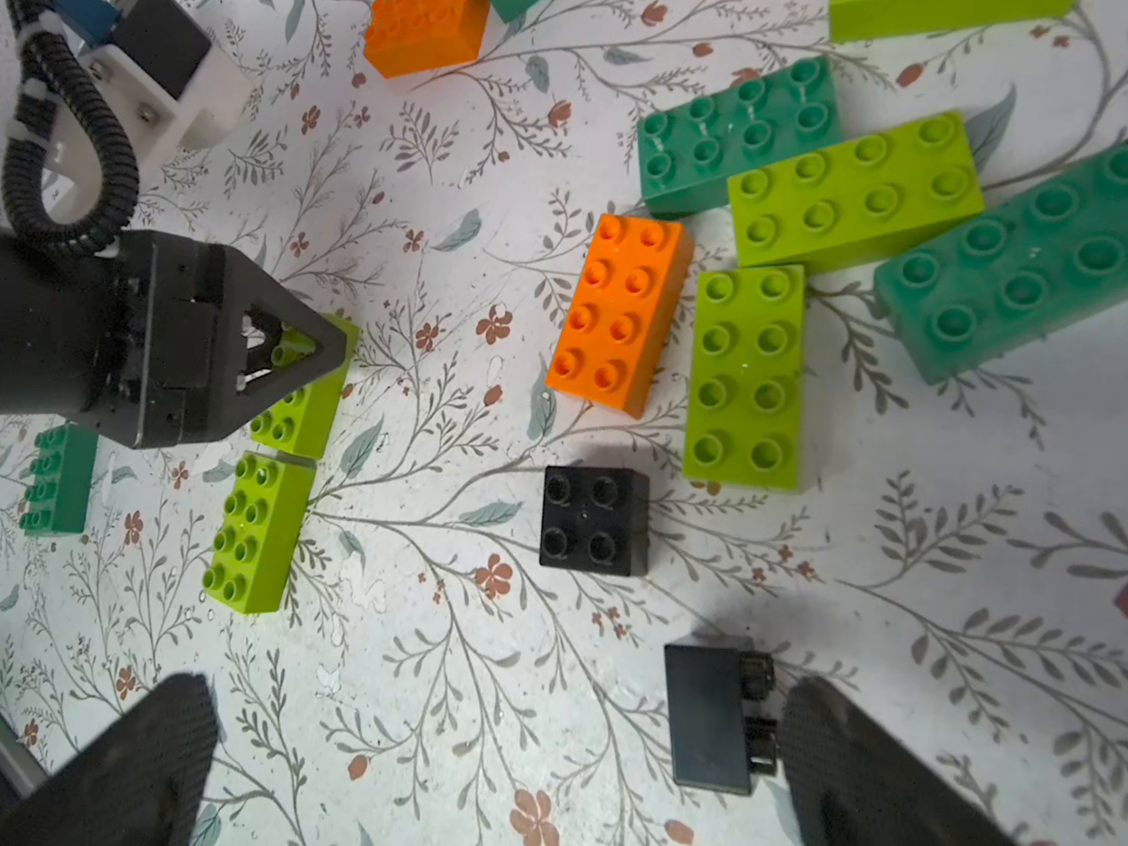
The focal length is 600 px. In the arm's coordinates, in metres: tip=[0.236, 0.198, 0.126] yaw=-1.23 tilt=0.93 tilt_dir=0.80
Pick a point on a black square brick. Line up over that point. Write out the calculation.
Black square brick: pixel (711, 716)
Spot straight below the gripper: (659, 669)
Offset right in the image: about 0.012 m
Offset up in the image: about -0.010 m
Image right, in the arm's axes = (cos(yaw), sin(yaw)) = (cos(-1.23), sin(-1.23)) = (0.334, -0.942)
Image up, in the arm's axes = (-sin(yaw), cos(yaw)) = (0.942, 0.334)
Move = offset right * image right + offset up * image up = 0.012 * (0.334, -0.942) + (-0.010) * (0.942, 0.334) = (-0.005, -0.015) m
New position = tip + move = (0.236, 0.198) + (-0.005, -0.015) = (0.231, 0.183) m
Distance to move = sqrt((-0.005)^2 + (-0.015)^2) = 0.016 m
Lined up before moving (within 0.02 m)? 0.016 < 0.02, so yes
